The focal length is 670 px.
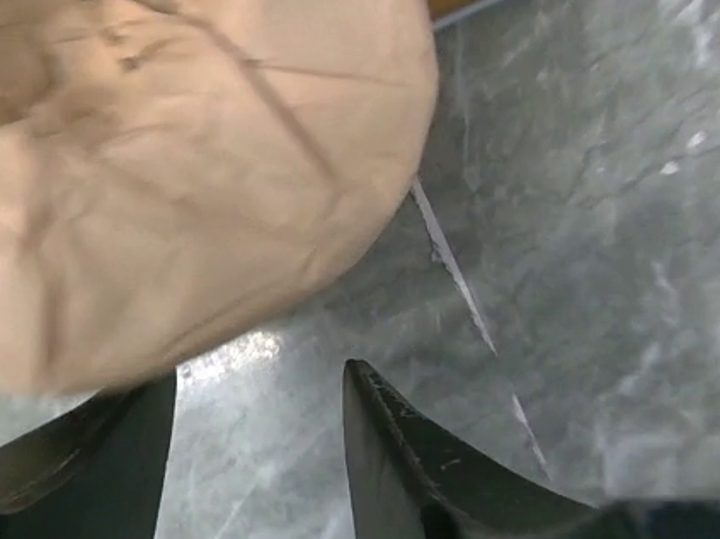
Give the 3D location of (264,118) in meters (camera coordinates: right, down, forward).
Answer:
(-0.014, -0.021, 0.094)

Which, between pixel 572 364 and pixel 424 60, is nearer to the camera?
pixel 424 60

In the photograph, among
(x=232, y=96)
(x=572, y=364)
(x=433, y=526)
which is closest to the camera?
(x=433, y=526)

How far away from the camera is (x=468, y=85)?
215 mm

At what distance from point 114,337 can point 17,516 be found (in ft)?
0.111

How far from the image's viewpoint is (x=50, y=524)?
70 millimetres

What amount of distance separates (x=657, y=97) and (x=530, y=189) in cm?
4.5

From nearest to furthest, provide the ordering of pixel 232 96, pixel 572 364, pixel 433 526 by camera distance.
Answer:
1. pixel 433 526
2. pixel 232 96
3. pixel 572 364

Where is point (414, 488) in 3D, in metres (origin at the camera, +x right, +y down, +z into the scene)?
(0.006, 0.026, 0.079)

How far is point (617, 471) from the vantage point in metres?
0.204

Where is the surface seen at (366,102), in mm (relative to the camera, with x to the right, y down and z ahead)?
(1, -24, 97)

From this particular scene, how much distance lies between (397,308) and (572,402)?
59 millimetres

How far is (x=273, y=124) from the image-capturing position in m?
0.094

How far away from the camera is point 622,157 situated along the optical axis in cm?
21.0

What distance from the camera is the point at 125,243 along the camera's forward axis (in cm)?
9.1

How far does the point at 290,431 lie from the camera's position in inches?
8.37

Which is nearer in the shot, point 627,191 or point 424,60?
point 424,60

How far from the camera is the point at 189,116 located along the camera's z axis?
9.3cm

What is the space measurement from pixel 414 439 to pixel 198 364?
13.4 cm

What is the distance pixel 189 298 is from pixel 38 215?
2.4 cm

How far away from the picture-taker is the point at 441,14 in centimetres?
21.2

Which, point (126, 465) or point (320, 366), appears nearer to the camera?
point (126, 465)
